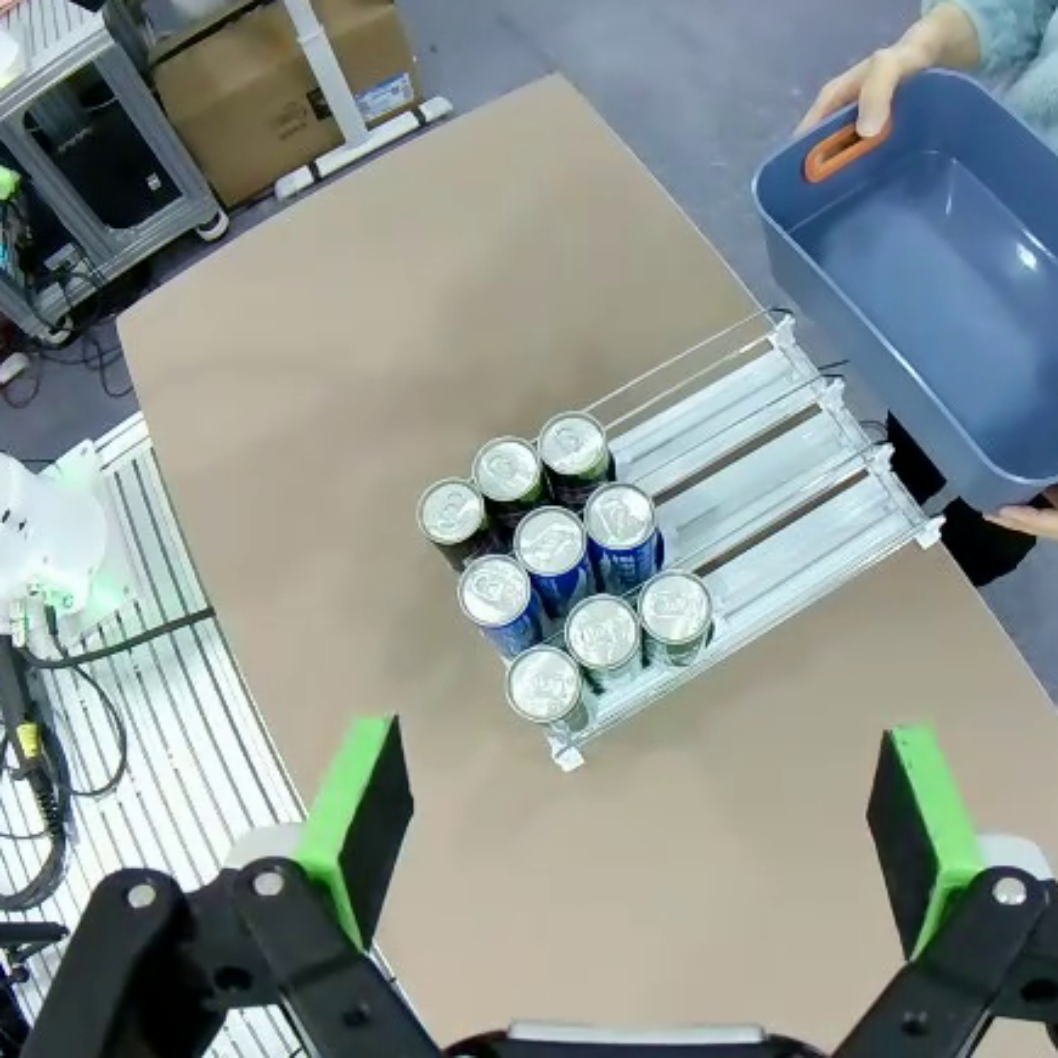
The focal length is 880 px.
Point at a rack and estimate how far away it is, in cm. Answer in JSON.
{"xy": [781, 499], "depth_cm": 75.8}
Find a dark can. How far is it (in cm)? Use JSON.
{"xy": [548, 538], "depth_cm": 61.2}
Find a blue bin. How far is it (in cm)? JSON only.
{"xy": [986, 293], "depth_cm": 58.2}
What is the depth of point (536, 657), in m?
0.587
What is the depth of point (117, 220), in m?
1.765
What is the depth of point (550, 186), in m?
0.893
